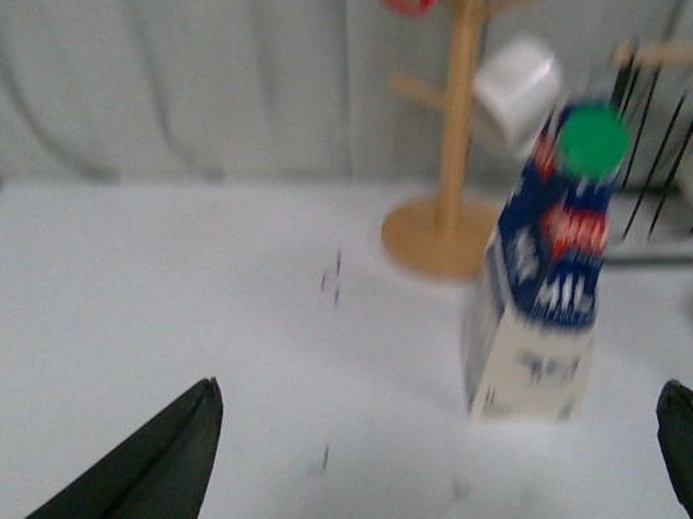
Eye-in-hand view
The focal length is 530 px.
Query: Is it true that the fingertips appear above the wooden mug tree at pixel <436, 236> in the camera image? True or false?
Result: False.
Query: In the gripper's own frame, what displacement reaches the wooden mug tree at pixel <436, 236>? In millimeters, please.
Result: 44 millimeters to the right, 151 millimeters down, 371 millimeters forward.
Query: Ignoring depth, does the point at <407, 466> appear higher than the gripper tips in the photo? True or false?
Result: False.
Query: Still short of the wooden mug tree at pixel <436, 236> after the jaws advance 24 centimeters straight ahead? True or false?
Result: True.
